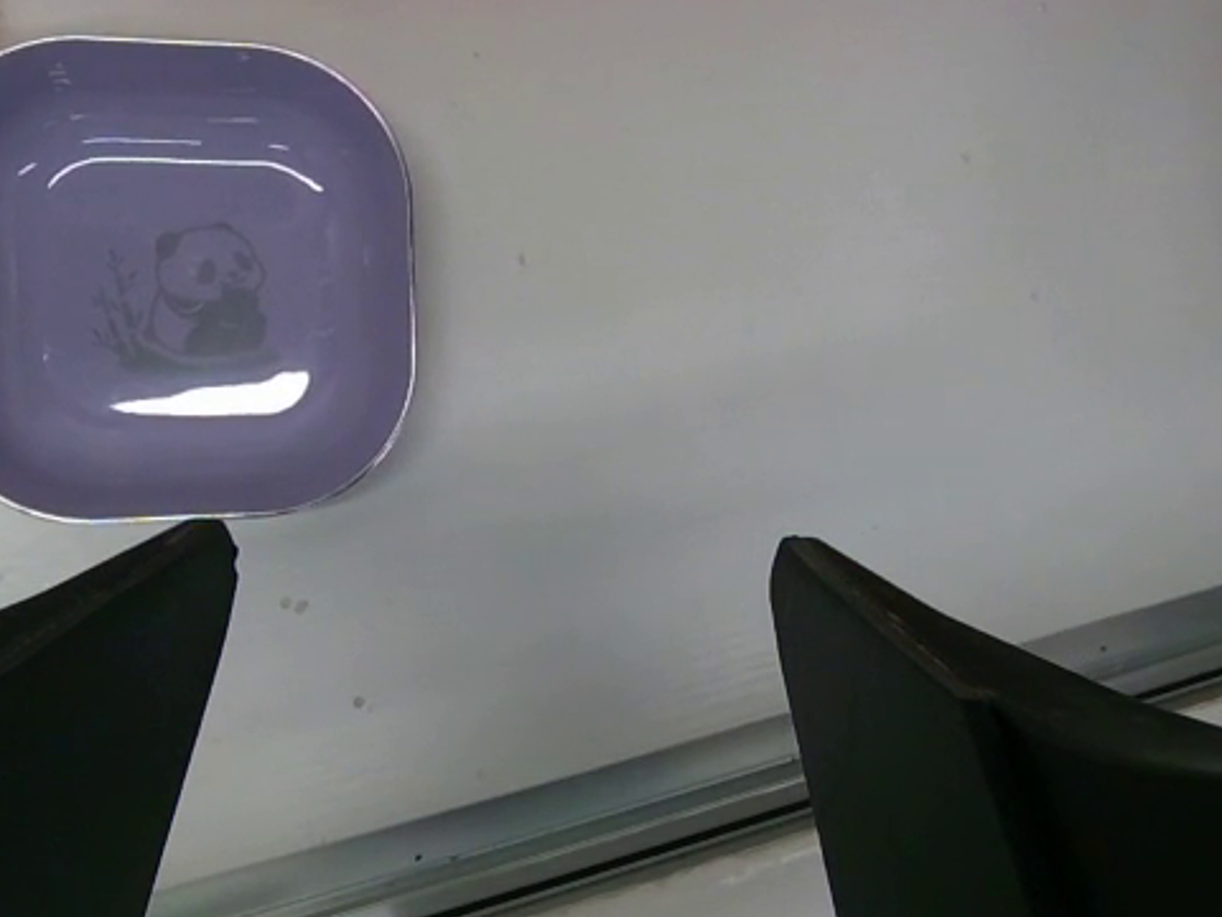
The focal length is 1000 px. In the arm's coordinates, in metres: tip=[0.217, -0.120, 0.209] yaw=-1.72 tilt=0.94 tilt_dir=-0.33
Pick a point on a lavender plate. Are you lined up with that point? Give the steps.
Lavender plate: at (159, 276)
Spot straight below the gripper: (382, 505)
Gap right in the image ≈ -0.074 m
Gap up in the image ≈ 0.076 m
Image right, in the arm's axes = (cos(yaw), sin(yaw)) = (cos(-1.72), sin(-1.72)) = (-0.149, -0.989)
Image up, in the arm's axes = (-sin(yaw), cos(yaw)) = (0.989, -0.149)
Move = gap right × image right + gap up × image up = -0.074 × (-0.149, -0.989) + 0.076 × (0.989, -0.149) = (0.086, 0.062) m
Target = tip + move = (0.217, -0.120) + (0.086, 0.062) = (0.303, -0.058) m
Length of the move = √(0.086² + 0.062²) = 0.106 m
Lined up (within 0.02 m)? 0.106 ≥ 0.02, so no
